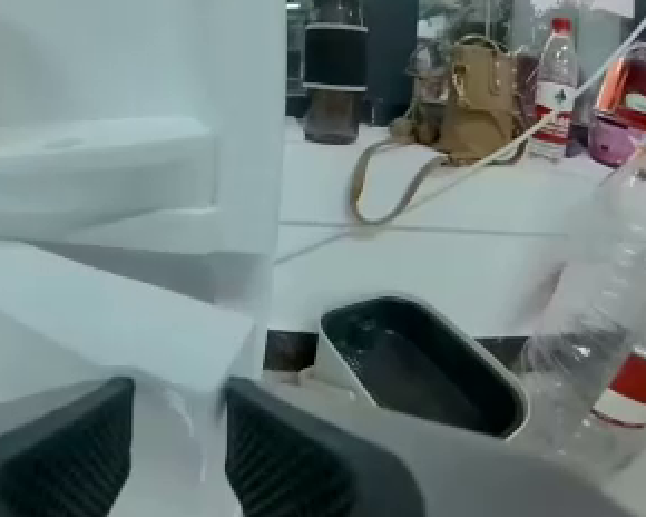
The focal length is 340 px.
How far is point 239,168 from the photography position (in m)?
0.135

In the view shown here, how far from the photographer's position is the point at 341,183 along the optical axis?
46.6 cm

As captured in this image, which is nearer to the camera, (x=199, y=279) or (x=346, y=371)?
(x=199, y=279)

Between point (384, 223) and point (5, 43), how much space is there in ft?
1.477

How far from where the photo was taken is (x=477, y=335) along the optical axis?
595 mm

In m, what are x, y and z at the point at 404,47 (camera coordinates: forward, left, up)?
(0.605, -0.180, 0.383)

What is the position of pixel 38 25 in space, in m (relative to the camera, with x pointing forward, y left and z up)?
(0.103, 0.133, 0.121)

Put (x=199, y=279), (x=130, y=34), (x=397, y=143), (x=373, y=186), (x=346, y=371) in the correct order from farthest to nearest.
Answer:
(x=397, y=143) → (x=373, y=186) → (x=346, y=371) → (x=199, y=279) → (x=130, y=34)

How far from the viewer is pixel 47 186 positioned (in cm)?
10.1

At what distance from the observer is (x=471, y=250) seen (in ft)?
1.729

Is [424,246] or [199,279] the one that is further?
[424,246]

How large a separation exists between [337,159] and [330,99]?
9.1cm

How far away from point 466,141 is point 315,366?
14.43 inches

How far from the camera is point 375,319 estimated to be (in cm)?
52.1

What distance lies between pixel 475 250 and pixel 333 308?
226 millimetres

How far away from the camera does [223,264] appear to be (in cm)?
19.7

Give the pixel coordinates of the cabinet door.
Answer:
(74,317)

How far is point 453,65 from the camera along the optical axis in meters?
0.434
